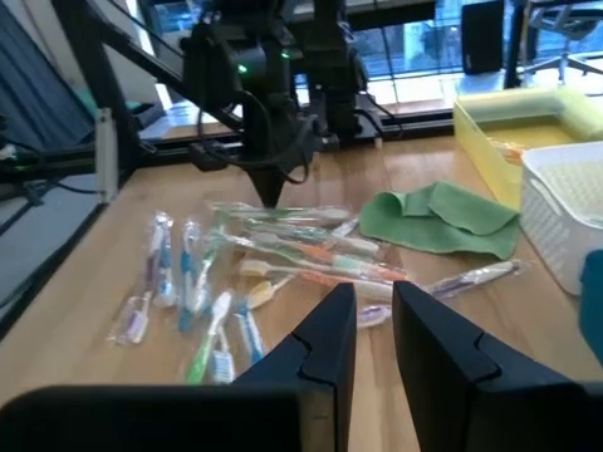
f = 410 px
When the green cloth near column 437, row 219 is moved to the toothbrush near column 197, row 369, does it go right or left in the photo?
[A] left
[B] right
A
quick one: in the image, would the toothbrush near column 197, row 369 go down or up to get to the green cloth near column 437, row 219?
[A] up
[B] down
A
